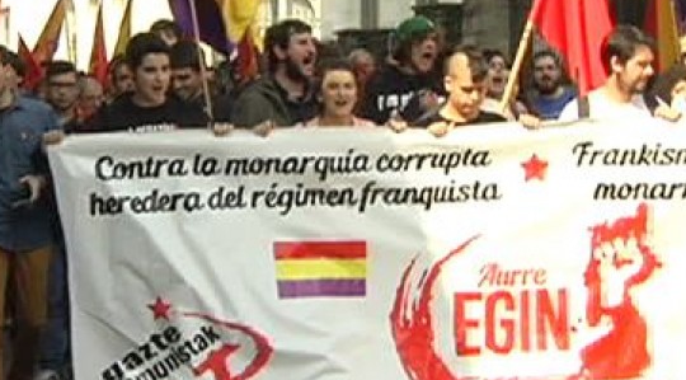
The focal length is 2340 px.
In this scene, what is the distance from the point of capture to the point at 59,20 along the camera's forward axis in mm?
20315

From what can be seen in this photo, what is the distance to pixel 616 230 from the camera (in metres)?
9.68

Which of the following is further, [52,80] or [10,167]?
[52,80]

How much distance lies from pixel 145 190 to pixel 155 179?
0.06 metres

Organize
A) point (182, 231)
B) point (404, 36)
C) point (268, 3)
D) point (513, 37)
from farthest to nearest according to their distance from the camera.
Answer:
point (268, 3) → point (513, 37) → point (404, 36) → point (182, 231)

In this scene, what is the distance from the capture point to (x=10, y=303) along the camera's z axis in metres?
10.9

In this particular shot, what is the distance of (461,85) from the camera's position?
32.0 ft

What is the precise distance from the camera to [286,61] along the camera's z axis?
10.9 metres

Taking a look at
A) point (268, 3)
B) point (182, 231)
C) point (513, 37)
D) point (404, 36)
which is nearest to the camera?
point (182, 231)

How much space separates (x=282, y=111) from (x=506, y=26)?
16.8 meters

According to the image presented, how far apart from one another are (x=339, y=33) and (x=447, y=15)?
5.79 ft

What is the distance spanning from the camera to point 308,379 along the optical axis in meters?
9.50

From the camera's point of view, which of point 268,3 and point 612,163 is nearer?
point 612,163

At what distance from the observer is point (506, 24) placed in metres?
27.2

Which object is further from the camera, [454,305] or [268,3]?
[268,3]

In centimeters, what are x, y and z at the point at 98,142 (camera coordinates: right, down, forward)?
(-100, -19, 953)

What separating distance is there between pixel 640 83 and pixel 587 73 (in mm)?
1118

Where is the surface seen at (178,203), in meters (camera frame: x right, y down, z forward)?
(-0.67, 0.06, 9.51)

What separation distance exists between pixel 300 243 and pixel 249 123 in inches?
35.3

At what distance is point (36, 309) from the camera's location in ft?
34.3

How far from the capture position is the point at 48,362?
12.5 m

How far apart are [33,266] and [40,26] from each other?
4809cm

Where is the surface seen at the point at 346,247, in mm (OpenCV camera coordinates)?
(13, 234, 9563)
